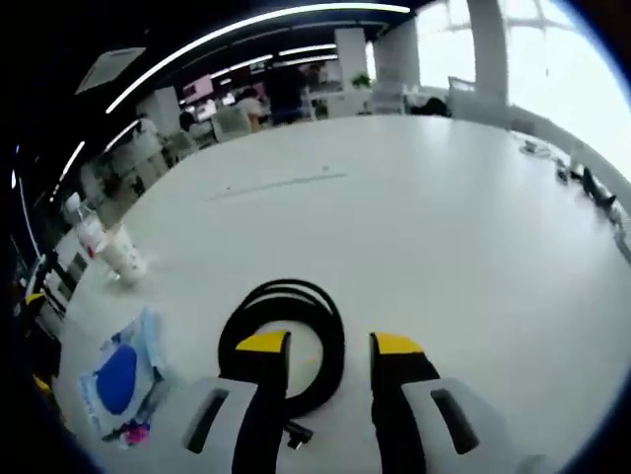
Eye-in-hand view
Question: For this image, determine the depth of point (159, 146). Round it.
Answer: 224 cm

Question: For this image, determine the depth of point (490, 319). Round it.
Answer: 13 cm

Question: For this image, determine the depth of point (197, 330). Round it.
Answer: 16 cm

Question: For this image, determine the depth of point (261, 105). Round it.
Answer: 209 cm

